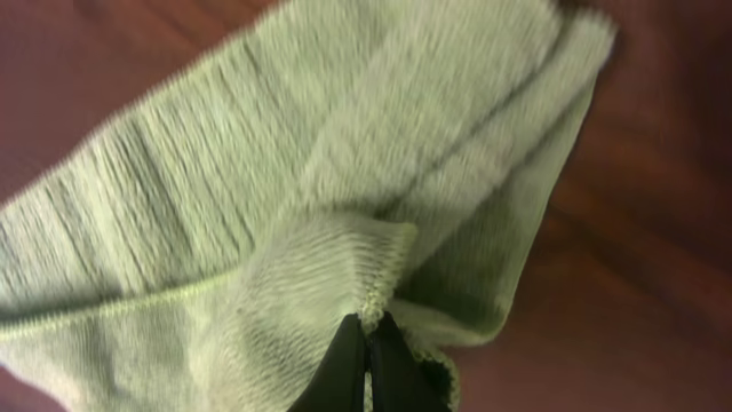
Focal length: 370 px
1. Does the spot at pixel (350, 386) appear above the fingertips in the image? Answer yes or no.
No.
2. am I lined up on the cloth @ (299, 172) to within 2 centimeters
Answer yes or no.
no
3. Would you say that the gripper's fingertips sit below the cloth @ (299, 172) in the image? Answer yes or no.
Yes.
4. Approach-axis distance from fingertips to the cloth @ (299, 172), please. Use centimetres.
Looking down the gripper's axis, the fingertips are behind the cloth @ (299, 172) by 7.7 centimeters.
